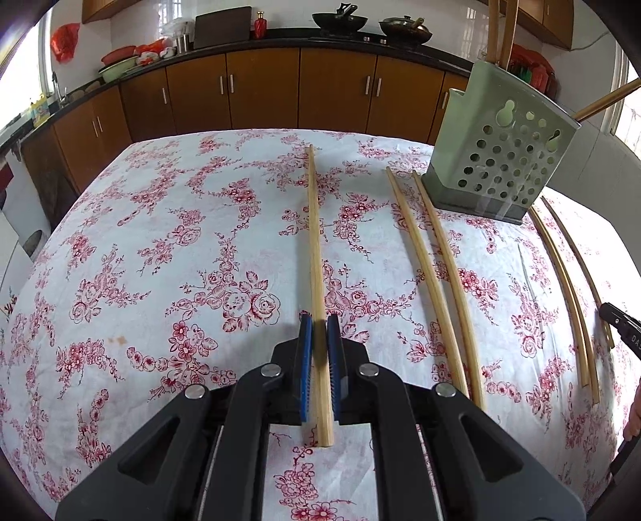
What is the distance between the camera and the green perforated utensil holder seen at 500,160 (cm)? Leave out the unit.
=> 15.9
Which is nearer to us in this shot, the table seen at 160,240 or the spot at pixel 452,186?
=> table seen at 160,240
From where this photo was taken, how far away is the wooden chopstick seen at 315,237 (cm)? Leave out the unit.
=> 16.8
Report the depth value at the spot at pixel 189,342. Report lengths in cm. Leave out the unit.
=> 11.6
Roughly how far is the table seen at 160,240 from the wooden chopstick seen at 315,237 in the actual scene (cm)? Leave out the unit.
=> 11.9
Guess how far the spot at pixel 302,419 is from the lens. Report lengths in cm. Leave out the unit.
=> 6.1
